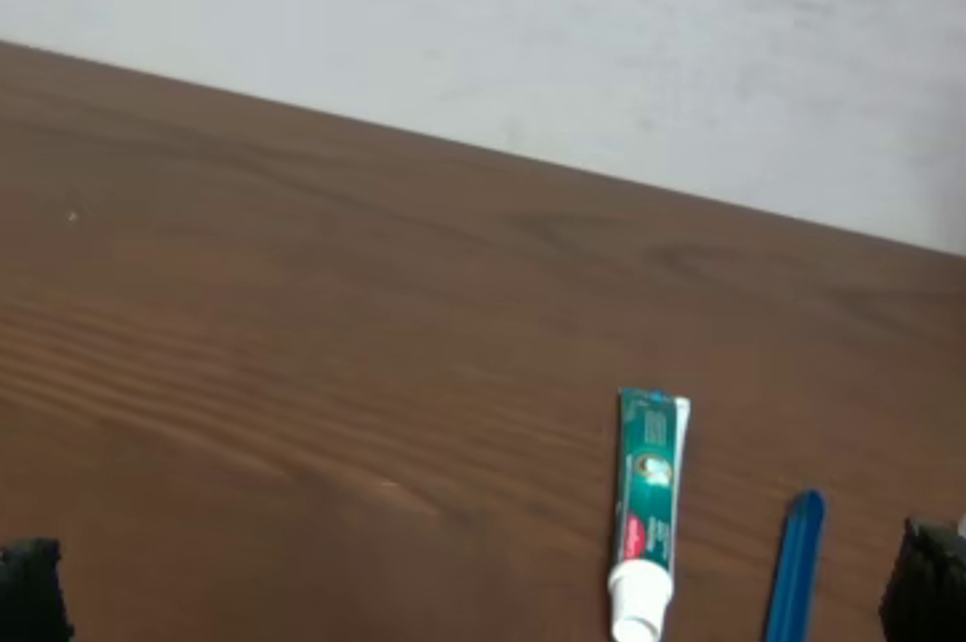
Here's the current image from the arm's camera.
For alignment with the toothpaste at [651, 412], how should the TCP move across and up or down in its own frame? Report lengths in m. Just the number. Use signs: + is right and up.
0.082, -0.146

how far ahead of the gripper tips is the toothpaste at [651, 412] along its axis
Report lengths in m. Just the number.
0.237

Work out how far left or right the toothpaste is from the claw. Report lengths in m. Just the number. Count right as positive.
0.082

